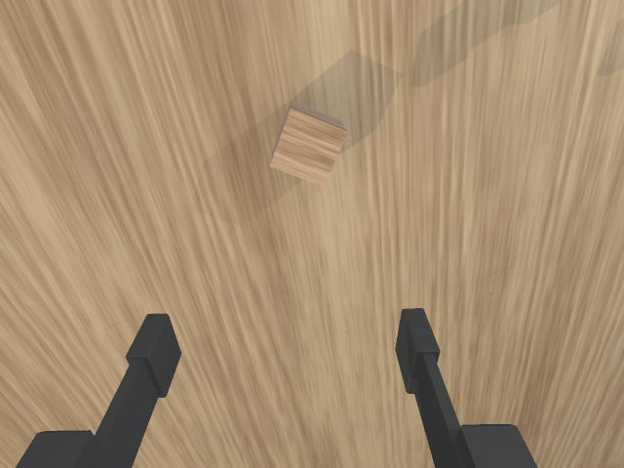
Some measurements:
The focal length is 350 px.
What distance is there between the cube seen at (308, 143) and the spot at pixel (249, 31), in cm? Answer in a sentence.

The cube seen at (308, 143) and the spot at pixel (249, 31) are 6.6 cm apart.

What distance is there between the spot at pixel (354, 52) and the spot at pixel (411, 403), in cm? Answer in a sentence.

The spot at pixel (354, 52) and the spot at pixel (411, 403) are 30.1 cm apart.

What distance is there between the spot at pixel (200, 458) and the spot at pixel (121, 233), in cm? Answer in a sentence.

The spot at pixel (200, 458) and the spot at pixel (121, 233) are 26.5 cm apart.

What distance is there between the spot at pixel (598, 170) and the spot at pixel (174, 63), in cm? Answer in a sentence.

The spot at pixel (598, 170) and the spot at pixel (174, 63) are 26.4 cm apart.

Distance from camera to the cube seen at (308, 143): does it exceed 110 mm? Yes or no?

Yes

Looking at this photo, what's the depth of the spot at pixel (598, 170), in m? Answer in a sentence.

The camera is separated from the spot at pixel (598, 170) by 0.226 m.

